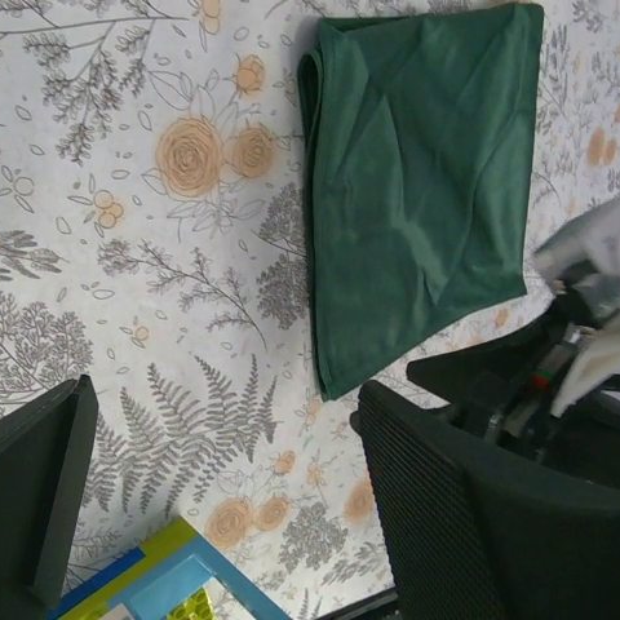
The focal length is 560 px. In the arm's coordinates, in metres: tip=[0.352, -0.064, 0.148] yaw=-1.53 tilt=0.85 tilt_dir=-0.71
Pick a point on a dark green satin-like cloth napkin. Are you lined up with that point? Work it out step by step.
Dark green satin-like cloth napkin: at (416, 84)
Spot straight below the gripper: (42, 289)
Error right in the image ≈ 0.252 m
Error up in the image ≈ 0.102 m
Image right, in the arm's axes = (cos(yaw), sin(yaw)) = (cos(-1.53), sin(-1.53)) = (0.041, -0.999)
Image up, in the arm's axes = (-sin(yaw), cos(yaw)) = (0.999, 0.041)
Move = error right × image right + error up × image up = 0.252 × (0.041, -0.999) + 0.102 × (0.999, 0.041) = (0.112, -0.248) m
Goal = tip + move = (0.352, -0.064) + (0.112, -0.248) = (0.464, -0.312) m
Distance to move = √(0.112² + (-0.248)²) = 0.272 m
Lined up (within 0.02 m)? 0.272 ≥ 0.02, so no
